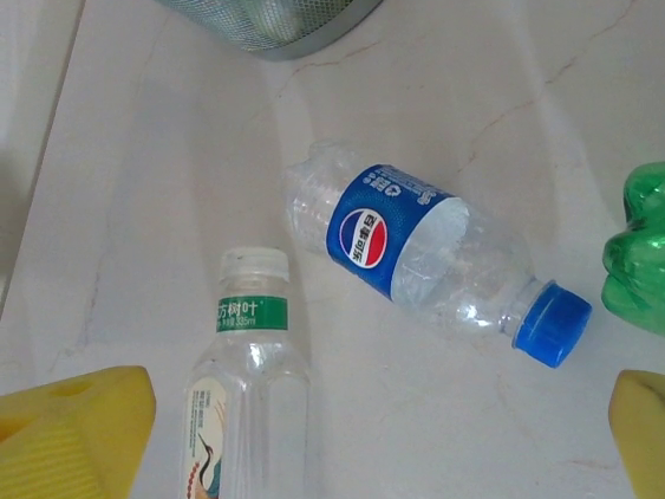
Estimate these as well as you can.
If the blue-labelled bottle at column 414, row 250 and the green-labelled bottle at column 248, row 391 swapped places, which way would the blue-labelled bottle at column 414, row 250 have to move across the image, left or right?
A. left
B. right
A
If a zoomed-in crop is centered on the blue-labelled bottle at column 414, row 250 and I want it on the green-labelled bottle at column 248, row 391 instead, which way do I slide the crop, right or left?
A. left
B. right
A
